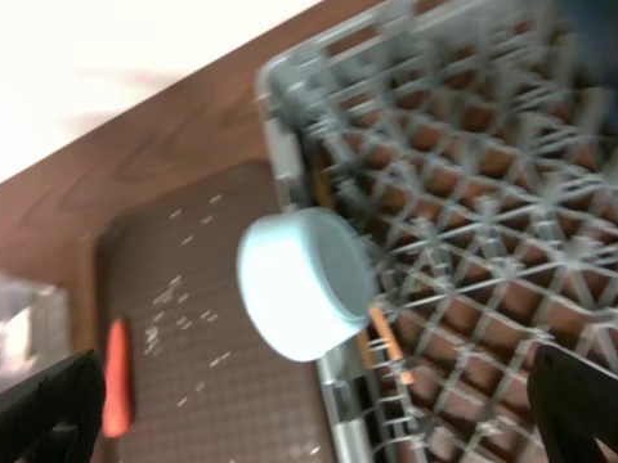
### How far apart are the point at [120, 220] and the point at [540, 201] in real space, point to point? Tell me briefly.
The distance from the point at [120, 220] to the point at [540, 201] is 20.9 in.

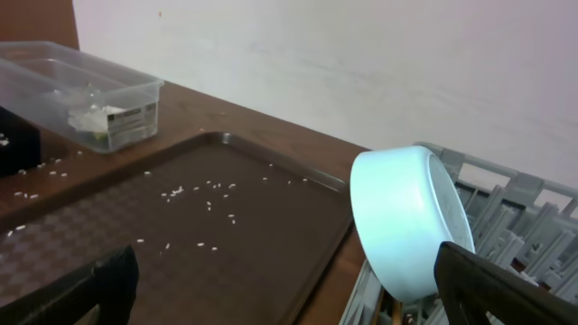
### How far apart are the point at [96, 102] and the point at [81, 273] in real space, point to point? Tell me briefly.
The distance from the point at [96, 102] to the point at [81, 273] is 15.7 in.

